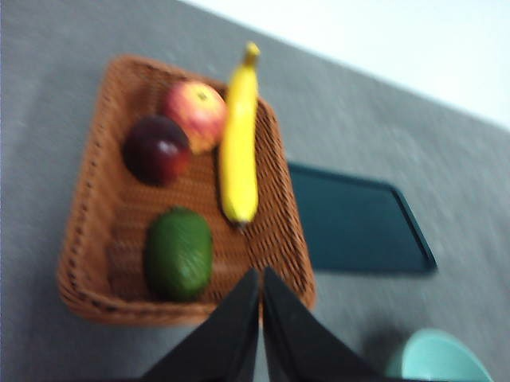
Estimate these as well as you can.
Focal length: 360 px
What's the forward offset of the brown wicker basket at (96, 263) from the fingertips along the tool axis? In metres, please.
approx. 0.131 m

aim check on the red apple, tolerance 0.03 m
no

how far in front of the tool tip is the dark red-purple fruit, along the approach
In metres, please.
approx. 0.214 m

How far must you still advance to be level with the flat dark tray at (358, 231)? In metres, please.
approx. 0.328 m

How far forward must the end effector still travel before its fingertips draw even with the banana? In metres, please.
approx. 0.273 m

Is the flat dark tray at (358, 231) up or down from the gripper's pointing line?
down

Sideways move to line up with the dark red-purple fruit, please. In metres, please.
0.094 m left

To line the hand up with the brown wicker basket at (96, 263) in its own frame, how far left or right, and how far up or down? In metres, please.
0.124 m left, then 0.074 m down

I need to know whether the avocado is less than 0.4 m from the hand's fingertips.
yes

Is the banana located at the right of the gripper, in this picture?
no

